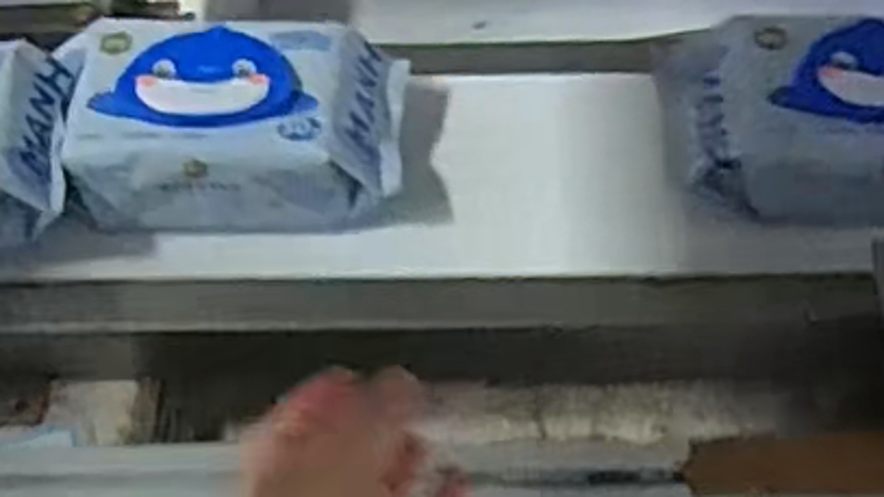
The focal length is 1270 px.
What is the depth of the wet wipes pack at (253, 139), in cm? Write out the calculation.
Edge pixels: (66, 125), (400, 125)
Real span ≈ 19.3 cm
Apparent span = 400 - 66 = 334 px
Depth = focal length × real span / apparent span = 1270 × 19.3 / 334 = 73.4 cm
